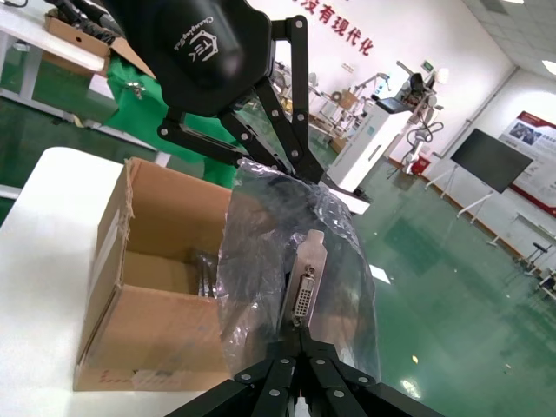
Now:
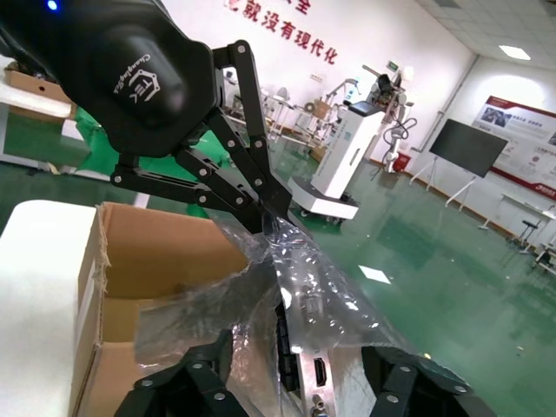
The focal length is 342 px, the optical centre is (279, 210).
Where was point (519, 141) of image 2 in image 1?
[544, 161]
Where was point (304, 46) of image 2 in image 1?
[341, 33]
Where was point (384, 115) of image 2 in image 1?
[411, 114]
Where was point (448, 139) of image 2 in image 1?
[472, 149]
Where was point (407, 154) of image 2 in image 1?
[428, 158]
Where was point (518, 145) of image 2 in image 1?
[542, 165]
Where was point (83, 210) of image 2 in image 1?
[109, 163]
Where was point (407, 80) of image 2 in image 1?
[441, 82]
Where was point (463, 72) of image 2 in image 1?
[499, 83]
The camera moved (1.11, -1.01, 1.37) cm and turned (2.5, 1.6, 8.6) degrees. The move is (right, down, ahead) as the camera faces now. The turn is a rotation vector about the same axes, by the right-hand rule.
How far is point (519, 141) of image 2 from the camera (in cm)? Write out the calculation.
Same point in image 1: (544, 161)
Lens distortion: small
Without the rotation = (544, 161) rotated by (-2.5, -1.6, -8.6) degrees = (518, 140)
Disparity in x = 518 - 519 = -1 px, too small to triangulate
Depth ~ 569.7 cm
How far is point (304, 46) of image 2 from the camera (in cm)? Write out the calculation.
Same point in image 1: (341, 33)
Lens distortion: small
Without the rotation = (341, 33) rotated by (-2.5, -1.6, -8.6) degrees = (305, 46)
Disparity in x = 305 - 304 = 1 px, too small to triangulate
Depth ~ 563.2 cm
